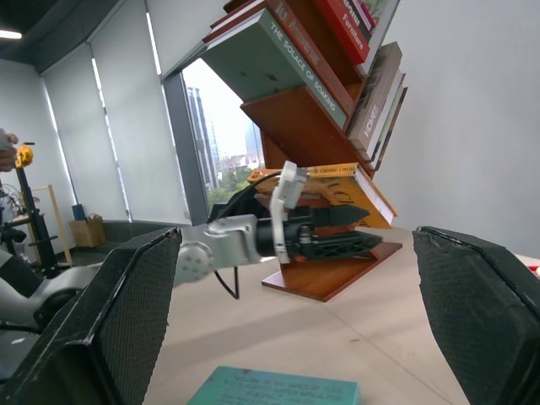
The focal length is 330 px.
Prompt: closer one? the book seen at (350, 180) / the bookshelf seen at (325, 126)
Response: The book

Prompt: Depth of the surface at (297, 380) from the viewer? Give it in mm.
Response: About 309 mm

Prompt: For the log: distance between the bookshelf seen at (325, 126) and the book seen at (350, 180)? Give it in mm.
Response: About 133 mm

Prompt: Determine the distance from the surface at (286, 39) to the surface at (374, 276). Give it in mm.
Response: About 403 mm

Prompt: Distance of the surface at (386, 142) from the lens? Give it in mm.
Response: About 605 mm

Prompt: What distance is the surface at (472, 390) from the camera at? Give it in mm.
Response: About 72 mm

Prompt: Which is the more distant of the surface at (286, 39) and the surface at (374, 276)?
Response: The surface at (374, 276)

